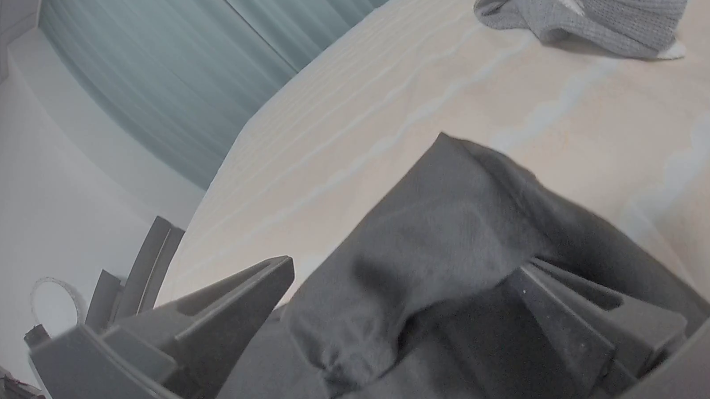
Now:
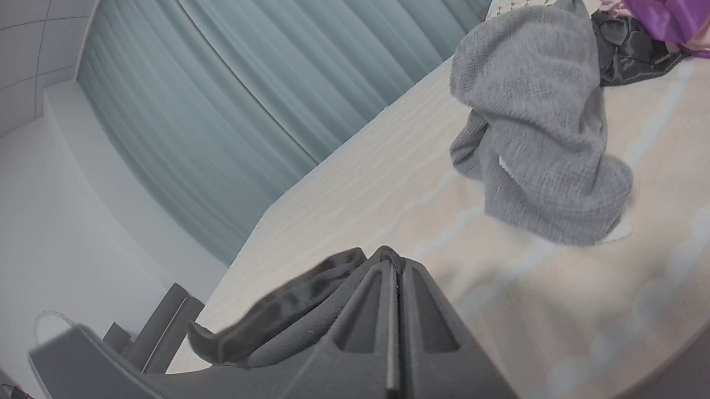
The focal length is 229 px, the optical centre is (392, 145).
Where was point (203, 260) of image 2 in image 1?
[184, 188]
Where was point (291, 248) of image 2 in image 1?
[278, 140]
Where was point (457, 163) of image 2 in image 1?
[484, 16]
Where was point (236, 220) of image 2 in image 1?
[214, 142]
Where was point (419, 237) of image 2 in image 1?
[449, 79]
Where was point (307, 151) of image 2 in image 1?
[287, 62]
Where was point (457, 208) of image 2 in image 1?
[492, 48]
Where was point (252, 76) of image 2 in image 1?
out of view
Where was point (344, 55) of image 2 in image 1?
out of view
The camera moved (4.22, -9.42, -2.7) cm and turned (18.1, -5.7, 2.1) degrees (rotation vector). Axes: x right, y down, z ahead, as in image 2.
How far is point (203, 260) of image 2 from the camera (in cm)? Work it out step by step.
In image 1: (184, 188)
Lens distortion: too large to triangulate
Estimated depth ≈ 166.6 cm
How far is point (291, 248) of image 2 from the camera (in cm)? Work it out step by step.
In image 1: (278, 140)
Lens distortion: too large to triangulate
Estimated depth ≈ 45.9 cm
